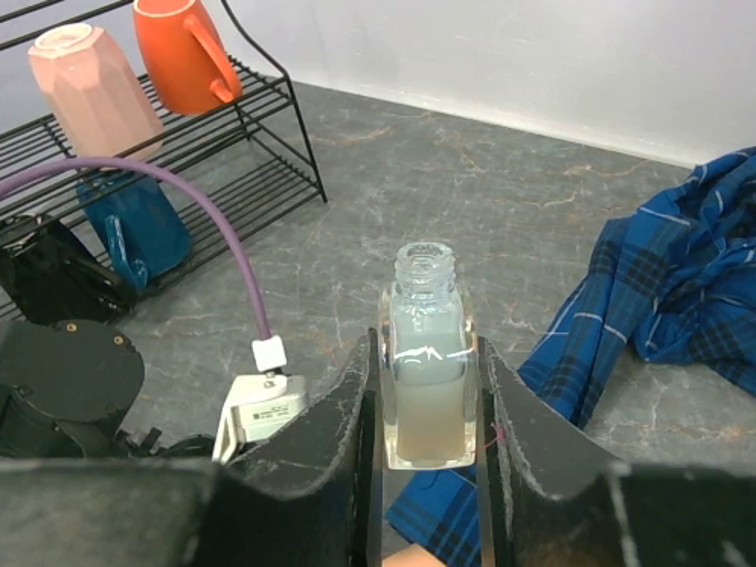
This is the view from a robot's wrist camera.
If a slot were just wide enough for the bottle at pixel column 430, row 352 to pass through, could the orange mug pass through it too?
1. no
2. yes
1. no
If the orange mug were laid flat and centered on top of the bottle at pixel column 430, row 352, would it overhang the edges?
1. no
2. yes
2. yes
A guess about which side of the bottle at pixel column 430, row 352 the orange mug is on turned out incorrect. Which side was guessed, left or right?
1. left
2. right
2. right
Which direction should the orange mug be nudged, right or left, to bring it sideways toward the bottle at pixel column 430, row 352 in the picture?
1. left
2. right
2. right
